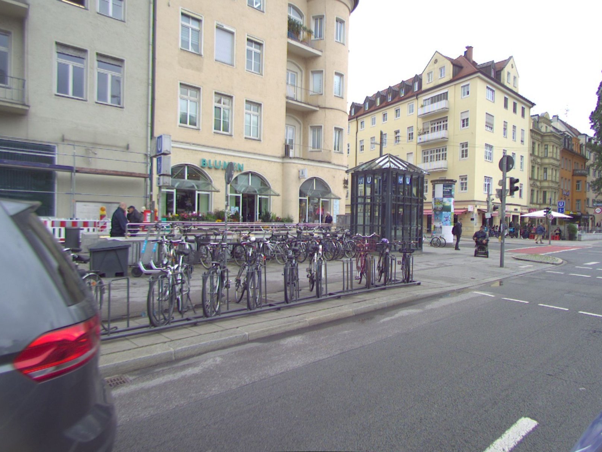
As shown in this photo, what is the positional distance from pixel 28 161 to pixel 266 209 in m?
11.9

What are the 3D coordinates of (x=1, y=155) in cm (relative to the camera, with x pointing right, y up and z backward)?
(-1193, 271, -1542)

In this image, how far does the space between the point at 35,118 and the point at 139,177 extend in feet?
15.1

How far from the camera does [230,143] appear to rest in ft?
71.7

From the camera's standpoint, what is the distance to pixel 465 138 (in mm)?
41909

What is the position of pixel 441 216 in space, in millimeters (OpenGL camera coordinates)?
(8776, 583, -22929)

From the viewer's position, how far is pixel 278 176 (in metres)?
24.0

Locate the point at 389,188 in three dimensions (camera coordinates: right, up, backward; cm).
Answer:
(355, 144, -1483)

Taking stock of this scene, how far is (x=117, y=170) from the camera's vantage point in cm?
1734

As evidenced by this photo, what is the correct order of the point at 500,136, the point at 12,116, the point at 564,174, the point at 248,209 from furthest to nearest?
the point at 564,174
the point at 500,136
the point at 248,209
the point at 12,116

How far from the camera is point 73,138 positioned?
17.1 meters

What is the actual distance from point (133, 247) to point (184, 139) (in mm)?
10673

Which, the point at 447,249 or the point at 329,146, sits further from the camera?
the point at 329,146

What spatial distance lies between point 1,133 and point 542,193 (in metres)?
60.9

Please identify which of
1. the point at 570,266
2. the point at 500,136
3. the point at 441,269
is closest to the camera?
the point at 441,269

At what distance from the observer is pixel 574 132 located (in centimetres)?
7006

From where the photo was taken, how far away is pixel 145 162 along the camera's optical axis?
18.5m

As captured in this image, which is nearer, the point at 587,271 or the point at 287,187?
the point at 587,271

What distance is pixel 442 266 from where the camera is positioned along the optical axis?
487 inches

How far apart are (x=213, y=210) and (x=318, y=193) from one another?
6.89 metres

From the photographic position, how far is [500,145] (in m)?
44.2

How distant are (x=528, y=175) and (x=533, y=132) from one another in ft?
20.0
